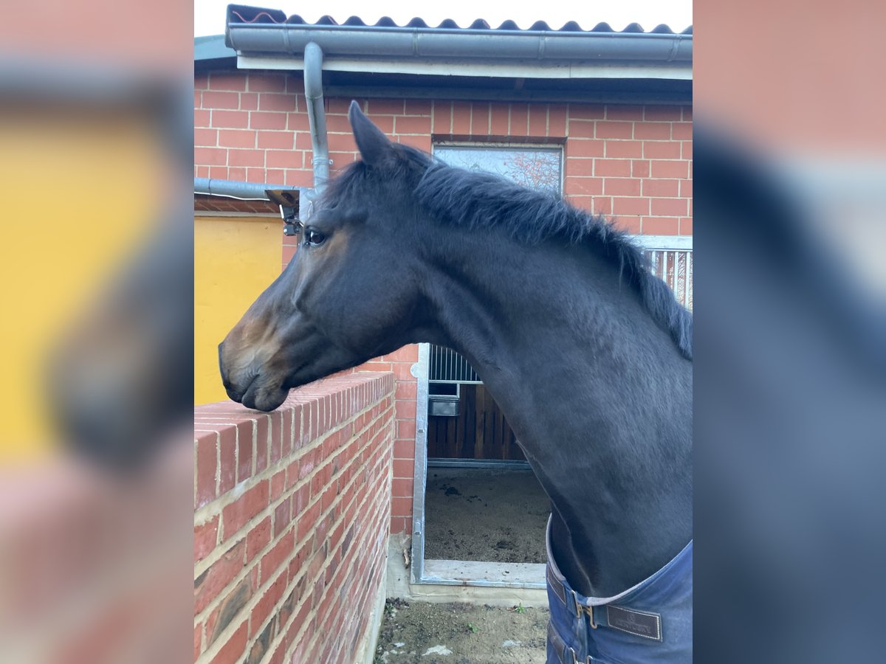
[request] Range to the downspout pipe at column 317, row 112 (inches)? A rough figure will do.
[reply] Approx. 145 in.
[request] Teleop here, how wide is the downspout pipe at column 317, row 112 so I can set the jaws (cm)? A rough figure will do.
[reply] Approx. 9 cm.
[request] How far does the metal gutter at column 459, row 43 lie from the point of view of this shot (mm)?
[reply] Approx. 3534 mm.
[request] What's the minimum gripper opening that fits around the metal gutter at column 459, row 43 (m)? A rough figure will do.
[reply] Approx. 0.14 m.
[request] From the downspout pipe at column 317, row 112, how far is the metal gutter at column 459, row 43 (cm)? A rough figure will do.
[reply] Approx. 90 cm.
